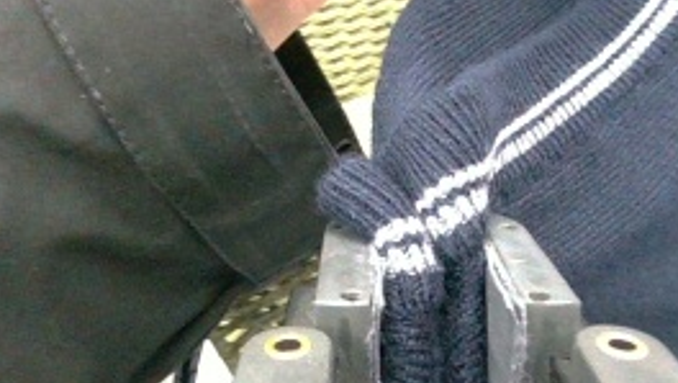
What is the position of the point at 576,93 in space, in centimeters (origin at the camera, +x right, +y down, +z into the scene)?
(4.2, -1.7, 9.6)

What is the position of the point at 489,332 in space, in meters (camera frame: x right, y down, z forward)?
(0.023, 0.022, 0.083)

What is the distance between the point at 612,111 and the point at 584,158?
0.034ft

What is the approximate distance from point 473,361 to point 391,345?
0.013m

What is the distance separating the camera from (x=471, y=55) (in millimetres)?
111

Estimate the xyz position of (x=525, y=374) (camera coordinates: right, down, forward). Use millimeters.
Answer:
(25, 24, 72)

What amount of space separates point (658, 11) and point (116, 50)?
0.110 meters

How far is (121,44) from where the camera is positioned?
0.406 feet

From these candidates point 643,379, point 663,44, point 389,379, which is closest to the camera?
point 643,379

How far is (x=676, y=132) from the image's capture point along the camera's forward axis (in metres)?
0.100

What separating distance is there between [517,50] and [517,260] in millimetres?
45

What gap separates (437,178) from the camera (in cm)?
8.7

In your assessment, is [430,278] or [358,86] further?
[358,86]

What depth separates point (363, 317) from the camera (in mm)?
72

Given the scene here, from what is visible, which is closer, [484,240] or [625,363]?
[625,363]

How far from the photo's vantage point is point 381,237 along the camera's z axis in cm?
8.4

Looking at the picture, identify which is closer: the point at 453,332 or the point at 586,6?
the point at 453,332

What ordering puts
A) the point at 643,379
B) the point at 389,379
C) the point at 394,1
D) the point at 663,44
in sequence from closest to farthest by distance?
the point at 643,379
the point at 389,379
the point at 663,44
the point at 394,1

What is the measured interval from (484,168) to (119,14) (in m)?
0.085

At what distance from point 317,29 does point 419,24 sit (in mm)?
377

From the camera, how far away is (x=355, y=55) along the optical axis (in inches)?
19.48

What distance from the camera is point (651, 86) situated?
0.101 meters

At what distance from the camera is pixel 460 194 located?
8.7 cm
